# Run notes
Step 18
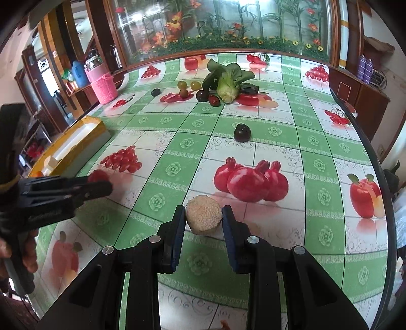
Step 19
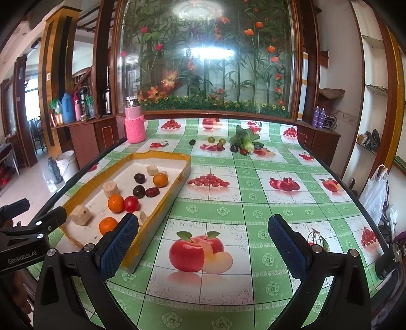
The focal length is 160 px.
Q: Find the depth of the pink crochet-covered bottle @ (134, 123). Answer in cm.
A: 52.9 centimeters.
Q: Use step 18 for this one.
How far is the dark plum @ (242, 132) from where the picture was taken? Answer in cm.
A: 20.1 centimeters.
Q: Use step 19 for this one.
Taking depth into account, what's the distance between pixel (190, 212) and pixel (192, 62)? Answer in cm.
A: 136.6 centimeters.
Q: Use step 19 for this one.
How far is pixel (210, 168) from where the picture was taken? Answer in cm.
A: 41.5 centimeters.
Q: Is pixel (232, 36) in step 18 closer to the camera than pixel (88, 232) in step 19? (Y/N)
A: N.
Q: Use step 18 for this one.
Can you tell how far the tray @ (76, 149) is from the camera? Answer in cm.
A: 21.2 centimeters.
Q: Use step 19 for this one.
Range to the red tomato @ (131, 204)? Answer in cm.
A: 25.3 centimeters.
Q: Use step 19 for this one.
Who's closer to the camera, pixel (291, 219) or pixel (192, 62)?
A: Pixel (291, 219).
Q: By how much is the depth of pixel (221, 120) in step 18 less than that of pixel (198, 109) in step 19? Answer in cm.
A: 110.3 centimeters.
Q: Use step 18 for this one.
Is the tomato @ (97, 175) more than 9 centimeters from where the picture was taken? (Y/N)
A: Y.
